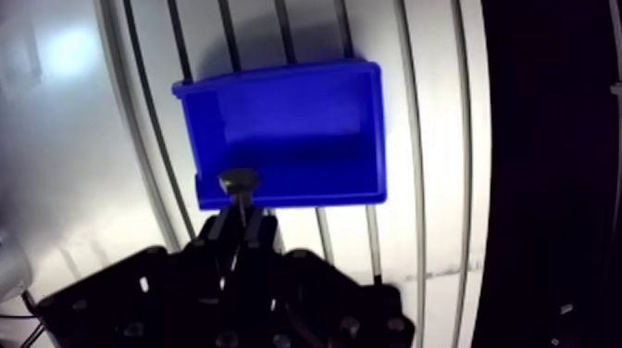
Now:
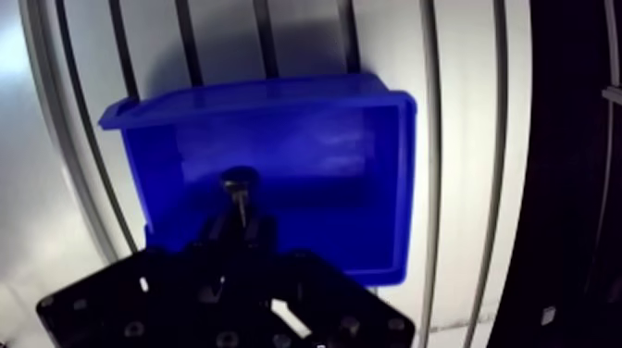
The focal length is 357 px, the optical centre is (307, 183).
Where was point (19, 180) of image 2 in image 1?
[87, 149]
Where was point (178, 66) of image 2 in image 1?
[222, 56]
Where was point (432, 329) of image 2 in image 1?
[428, 274]
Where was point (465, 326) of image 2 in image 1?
[456, 273]
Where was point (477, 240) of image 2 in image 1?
[457, 188]
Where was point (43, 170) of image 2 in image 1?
[110, 140]
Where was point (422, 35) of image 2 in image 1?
[397, 29]
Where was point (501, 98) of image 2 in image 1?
[464, 73]
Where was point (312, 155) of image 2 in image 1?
[322, 119]
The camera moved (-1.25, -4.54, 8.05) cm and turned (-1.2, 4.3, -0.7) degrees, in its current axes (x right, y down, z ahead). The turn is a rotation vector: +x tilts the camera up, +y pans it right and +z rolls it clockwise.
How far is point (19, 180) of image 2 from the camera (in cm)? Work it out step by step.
Match in image 1: (87, 149)
Lens distortion: too large to triangulate
Estimated depth ≈ 24.3 cm
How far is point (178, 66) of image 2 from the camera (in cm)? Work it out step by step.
Match in image 1: (222, 56)
Lens distortion: too large to triangulate
Estimated depth ≈ 21.1 cm
